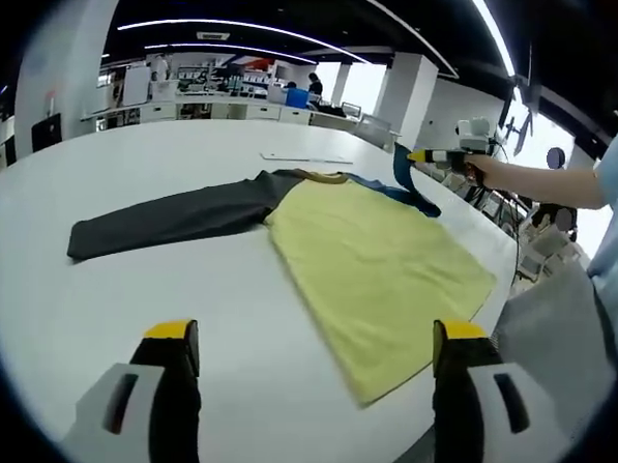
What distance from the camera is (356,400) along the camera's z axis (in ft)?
0.432

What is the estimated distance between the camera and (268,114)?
2.156 metres

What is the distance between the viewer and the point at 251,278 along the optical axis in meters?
0.216

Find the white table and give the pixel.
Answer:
[127,298]

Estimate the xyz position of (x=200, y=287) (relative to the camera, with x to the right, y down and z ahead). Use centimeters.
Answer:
(-10.6, 5.4, 18.9)

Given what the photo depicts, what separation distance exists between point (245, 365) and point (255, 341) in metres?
0.024

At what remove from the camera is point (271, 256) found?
0.250m

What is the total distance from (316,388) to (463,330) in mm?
117

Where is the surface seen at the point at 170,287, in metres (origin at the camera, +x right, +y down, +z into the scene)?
(-0.135, 0.054, 0.176)

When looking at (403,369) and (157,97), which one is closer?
(403,369)

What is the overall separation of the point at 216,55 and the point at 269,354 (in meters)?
7.444

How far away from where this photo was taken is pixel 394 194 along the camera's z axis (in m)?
0.496

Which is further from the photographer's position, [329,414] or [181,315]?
[181,315]

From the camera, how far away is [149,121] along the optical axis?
1.480 meters

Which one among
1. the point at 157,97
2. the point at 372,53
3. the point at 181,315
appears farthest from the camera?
the point at 372,53

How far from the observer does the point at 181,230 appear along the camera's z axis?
241 mm

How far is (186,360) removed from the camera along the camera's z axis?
0.219 feet

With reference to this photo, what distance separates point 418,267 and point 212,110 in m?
4.911
